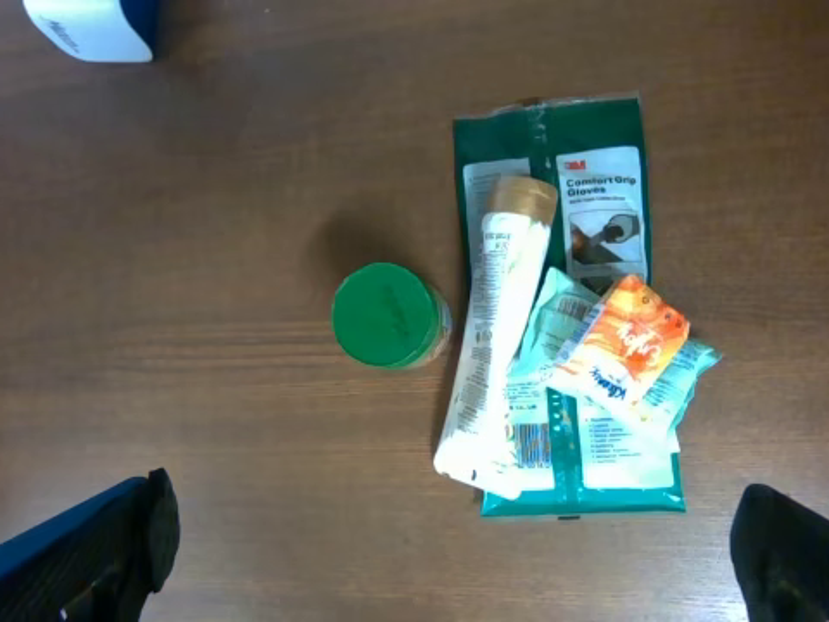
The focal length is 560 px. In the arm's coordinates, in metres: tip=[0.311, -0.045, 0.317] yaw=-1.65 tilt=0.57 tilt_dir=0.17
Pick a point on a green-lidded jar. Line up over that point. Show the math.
Green-lidded jar: at (389, 311)
Going straight down, the gripper lands at: (510, 413)
Gap right in the image ≈ -0.072 m
Gap up in the image ≈ 0.064 m
Image right, in the arm's axes = (cos(yaw), sin(yaw)) = (cos(-1.65), sin(-1.65)) = (-0.079, -0.997)
Image up, in the arm's axes = (-sin(yaw), cos(yaw)) = (0.997, -0.079)
Move = gap right * image right + gap up * image up = -0.072 * (-0.079, -0.997) + 0.064 * (0.997, -0.079) = (0.069, 0.067) m
Target = tip + move = (0.311, -0.045) + (0.069, 0.067) = (0.380, 0.022) m
Distance to move = sqrt(0.069^2 + 0.067^2) = 0.096 m
Already lined up (within 0.02 m)? 0.096 >= 0.02, so no
